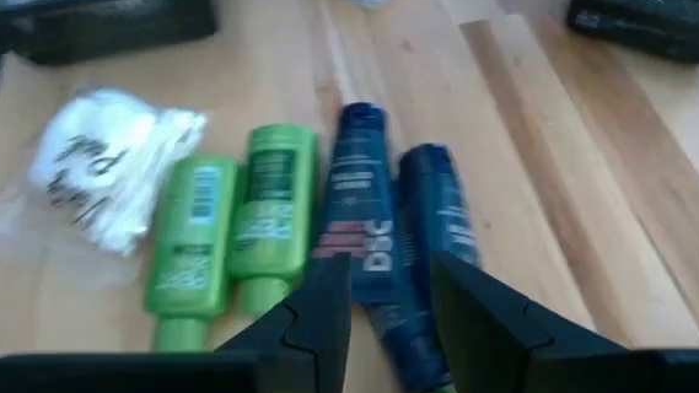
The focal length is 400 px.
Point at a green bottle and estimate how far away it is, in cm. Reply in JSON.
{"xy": [188, 278], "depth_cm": 17.7}
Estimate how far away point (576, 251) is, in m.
0.195
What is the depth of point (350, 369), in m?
0.179
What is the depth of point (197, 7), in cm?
24.9
